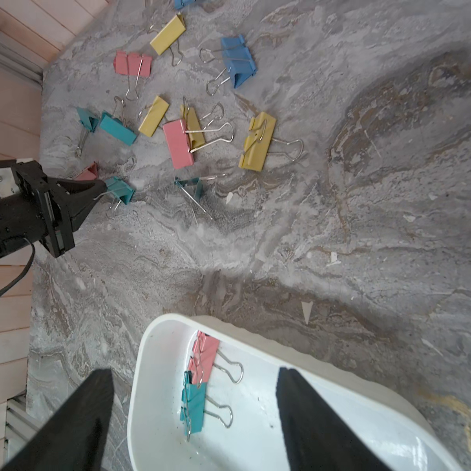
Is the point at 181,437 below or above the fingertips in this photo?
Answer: Below
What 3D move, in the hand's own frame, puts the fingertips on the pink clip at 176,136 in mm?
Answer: Left: 27 millimeters, up: 43 millimeters, forward: 266 millimeters
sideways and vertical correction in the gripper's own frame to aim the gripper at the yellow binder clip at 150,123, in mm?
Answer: Left: 68 millimeters, up: 50 millimeters
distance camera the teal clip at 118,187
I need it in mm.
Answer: Approx. 409 millimeters
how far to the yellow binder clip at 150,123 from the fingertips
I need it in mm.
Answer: Approx. 342 millimeters
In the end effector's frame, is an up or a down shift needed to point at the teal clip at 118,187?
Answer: Down
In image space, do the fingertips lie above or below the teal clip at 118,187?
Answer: Below
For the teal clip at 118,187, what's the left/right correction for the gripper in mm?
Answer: Left: 124 millimeters
